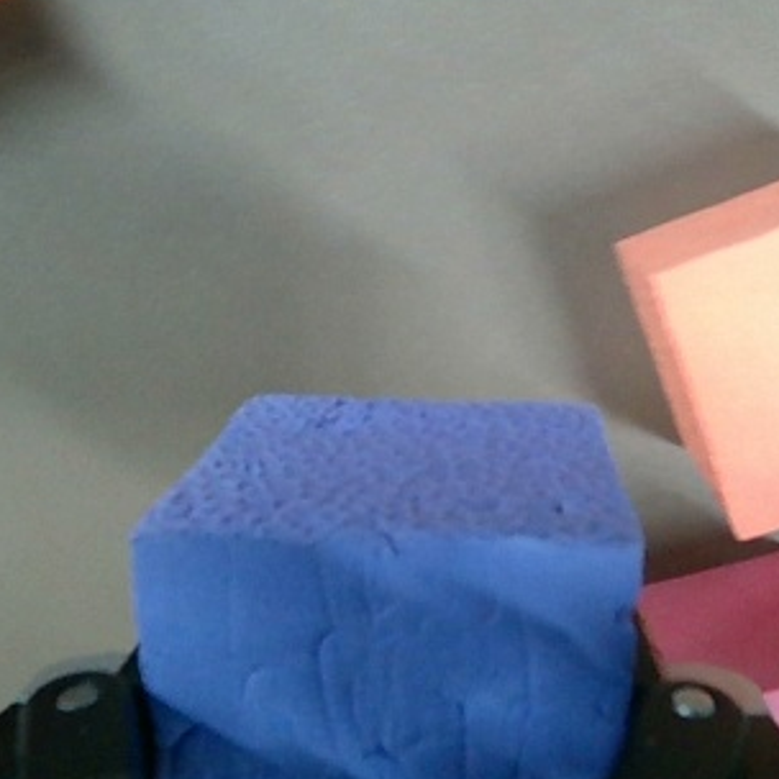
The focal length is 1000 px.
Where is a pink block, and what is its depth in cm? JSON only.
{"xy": [759, 618], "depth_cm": 23.5}
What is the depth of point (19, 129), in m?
0.25
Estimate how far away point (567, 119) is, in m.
0.25
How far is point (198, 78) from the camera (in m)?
0.25
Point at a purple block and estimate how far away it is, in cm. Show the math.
Position in the image: (390, 588)
Opposite edges: (142, 632), (634, 632)
Size in pixels = 634 − 142 = 492 px
Physical size ≈ 5.6 cm
Distance from the camera = focal length × physical size / size in pixels = 1000 × 5.6 / 492 = 11.4 cm
